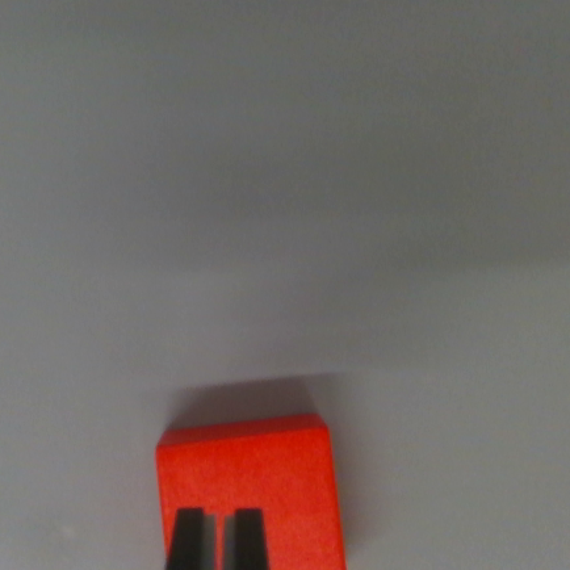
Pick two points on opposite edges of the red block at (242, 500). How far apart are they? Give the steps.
Real span ≈ 4.3 cm
Edge pixels: (164, 510), (335, 490)
Apparent span = √((335 − 164)² + (510 − 490)²) = 172 px
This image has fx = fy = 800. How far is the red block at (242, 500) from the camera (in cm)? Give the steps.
Depth = focal length × real span / apparent span = 800 × 4.3 / 172 = 20.0 cm
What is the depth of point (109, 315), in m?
0.221
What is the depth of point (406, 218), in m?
0.221
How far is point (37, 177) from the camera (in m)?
0.222
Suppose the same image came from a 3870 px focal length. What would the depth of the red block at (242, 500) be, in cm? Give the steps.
Depth = focal length × real span / apparent span = 3870 × 4.3 / 172 = 96.8 cm
